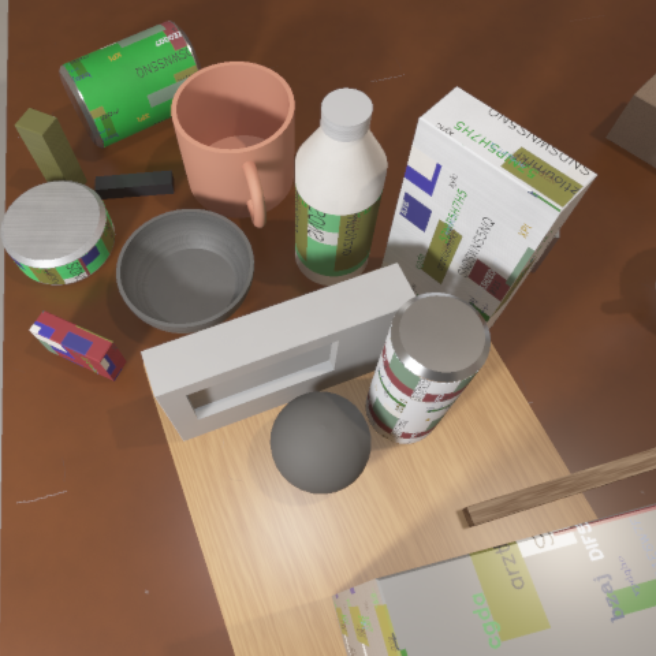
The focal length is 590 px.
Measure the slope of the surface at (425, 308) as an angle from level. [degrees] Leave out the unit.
0

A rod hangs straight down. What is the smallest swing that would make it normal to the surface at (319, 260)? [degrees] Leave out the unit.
90

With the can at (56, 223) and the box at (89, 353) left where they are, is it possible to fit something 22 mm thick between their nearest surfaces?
Yes.

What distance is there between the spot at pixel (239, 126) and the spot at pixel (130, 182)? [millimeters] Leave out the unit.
112

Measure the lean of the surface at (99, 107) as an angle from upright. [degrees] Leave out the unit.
34

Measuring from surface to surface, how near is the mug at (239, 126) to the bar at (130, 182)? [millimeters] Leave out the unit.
13

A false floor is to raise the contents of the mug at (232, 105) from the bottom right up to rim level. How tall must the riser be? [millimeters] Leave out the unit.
78

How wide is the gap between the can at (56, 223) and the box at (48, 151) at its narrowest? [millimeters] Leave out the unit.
6

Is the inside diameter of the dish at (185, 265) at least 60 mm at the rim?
Yes.

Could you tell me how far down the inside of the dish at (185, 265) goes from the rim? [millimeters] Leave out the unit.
31

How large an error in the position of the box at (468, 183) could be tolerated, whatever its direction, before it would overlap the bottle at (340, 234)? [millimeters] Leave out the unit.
15

